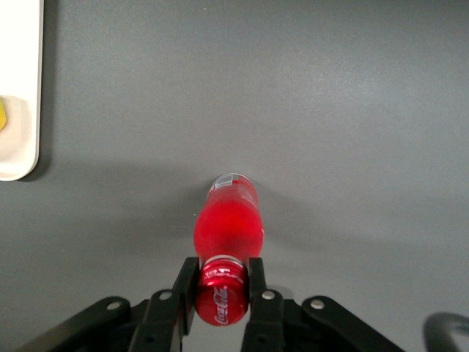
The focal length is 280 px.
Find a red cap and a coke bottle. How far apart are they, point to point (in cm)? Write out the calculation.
Red cap: at (222, 300), depth ≈ 12.3 cm
Coke bottle: at (229, 231), depth ≈ 16.8 cm
Difference across the image ≈ 2.1 cm
Depth difference = 16.8 - 12.3 = 4.5 cm
Total distance = √(difference across the image² + depth difference²) = √(2.1² + 4.5²) = 5.0 cm
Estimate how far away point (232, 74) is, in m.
0.28
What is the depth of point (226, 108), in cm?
28.9
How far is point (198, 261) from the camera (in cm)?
15.4
